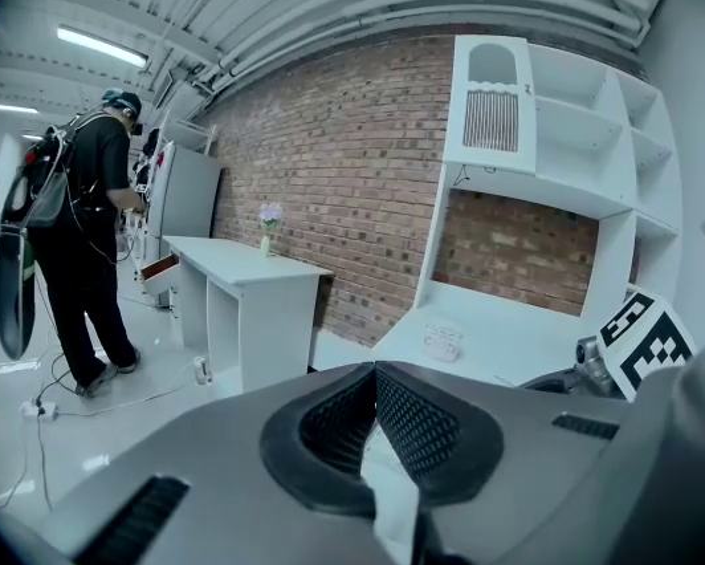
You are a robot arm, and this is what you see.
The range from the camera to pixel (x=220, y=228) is 174.5 cm.
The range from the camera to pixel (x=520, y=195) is 59.6 cm.
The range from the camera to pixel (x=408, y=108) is 84.0 cm.
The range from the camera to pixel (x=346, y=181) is 106.0 cm.
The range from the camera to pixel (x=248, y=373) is 78.8 cm.
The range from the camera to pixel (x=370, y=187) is 99.9 cm.
